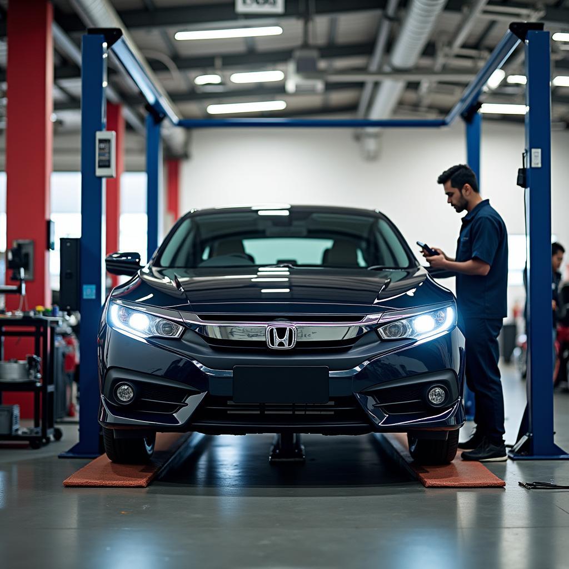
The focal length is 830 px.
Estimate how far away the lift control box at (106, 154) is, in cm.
487.9
